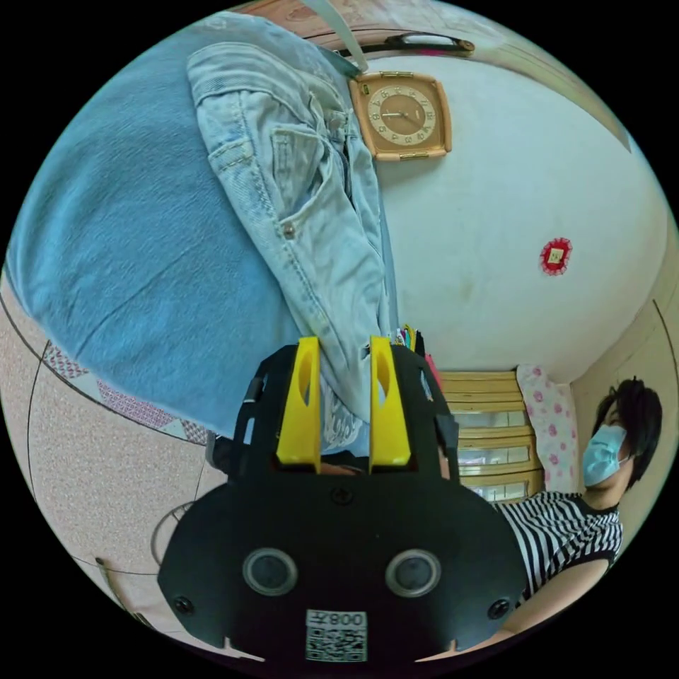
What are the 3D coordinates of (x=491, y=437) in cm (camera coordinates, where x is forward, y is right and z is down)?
(174.2, 172.5, 105.0)

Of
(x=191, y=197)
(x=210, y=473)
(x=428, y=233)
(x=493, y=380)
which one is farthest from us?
(x=493, y=380)

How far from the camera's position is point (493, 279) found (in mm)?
1153

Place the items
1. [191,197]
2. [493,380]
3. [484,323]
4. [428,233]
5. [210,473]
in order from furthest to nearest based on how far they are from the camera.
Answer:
[493,380] > [484,323] > [428,233] > [210,473] > [191,197]

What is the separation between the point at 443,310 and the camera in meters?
1.535

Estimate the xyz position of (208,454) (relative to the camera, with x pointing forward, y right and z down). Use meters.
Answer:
(0.711, -0.616, 0.501)

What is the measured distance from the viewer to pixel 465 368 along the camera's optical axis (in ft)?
7.213

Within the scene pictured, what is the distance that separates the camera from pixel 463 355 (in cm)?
198.6

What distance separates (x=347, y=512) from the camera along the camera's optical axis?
0.043m

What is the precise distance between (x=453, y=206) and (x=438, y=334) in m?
1.203

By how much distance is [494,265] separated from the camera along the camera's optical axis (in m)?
1.063

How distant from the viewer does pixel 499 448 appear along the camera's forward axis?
5.398 ft

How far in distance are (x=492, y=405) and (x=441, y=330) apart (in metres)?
1.198

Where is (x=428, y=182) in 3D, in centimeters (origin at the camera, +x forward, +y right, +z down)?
(78.1, 46.1, -86.5)

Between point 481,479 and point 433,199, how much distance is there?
8.488 feet

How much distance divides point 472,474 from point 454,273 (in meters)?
2.066

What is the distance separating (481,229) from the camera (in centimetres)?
90.1

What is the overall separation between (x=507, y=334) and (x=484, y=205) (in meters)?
1.320

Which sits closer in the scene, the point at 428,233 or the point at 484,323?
the point at 428,233

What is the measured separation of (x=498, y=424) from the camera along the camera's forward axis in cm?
177.9

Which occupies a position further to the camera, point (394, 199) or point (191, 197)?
point (394, 199)

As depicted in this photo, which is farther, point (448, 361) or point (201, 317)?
point (448, 361)

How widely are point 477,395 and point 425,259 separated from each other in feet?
5.865
